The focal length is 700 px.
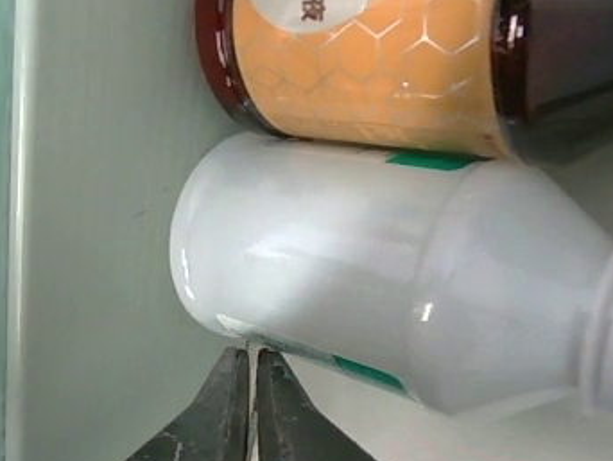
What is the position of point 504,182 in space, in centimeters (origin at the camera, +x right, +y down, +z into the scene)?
(3.0, -0.7, 11.0)

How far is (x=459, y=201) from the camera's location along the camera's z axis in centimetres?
10.9

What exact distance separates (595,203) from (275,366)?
7.0cm

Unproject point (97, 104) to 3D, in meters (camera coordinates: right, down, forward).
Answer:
(-0.038, -0.023, 0.126)

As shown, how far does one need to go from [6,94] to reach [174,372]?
0.247 ft

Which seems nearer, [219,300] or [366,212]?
[366,212]

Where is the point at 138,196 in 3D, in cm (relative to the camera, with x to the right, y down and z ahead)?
(-3.3, -0.7, 13.8)

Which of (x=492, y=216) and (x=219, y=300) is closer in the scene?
(x=492, y=216)

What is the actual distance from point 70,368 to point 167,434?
5.4 centimetres

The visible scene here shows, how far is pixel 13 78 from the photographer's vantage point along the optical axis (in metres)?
0.112

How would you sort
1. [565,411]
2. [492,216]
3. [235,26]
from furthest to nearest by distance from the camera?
[565,411]
[235,26]
[492,216]

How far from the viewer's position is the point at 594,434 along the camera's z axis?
0.146 meters

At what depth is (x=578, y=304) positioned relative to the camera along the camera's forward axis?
103mm

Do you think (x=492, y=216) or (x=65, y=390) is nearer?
(x=492, y=216)

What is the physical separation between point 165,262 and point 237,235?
0.023 meters

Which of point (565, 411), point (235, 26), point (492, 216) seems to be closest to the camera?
point (492, 216)

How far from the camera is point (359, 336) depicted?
0.118 metres

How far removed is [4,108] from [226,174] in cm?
4.4

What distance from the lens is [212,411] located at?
0.337 feet

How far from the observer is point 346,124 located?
4.83 inches

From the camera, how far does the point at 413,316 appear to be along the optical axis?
10.9cm

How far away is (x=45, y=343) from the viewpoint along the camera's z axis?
0.435 ft
